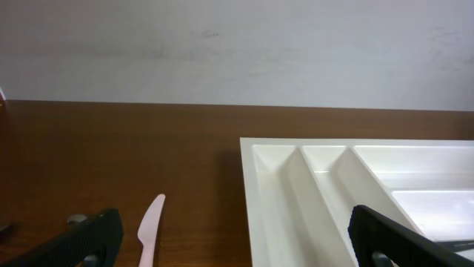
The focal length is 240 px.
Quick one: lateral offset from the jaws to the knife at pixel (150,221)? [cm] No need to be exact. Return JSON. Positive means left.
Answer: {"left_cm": 11}
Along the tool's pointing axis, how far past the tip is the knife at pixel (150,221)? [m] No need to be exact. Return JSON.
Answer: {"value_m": 0.14}
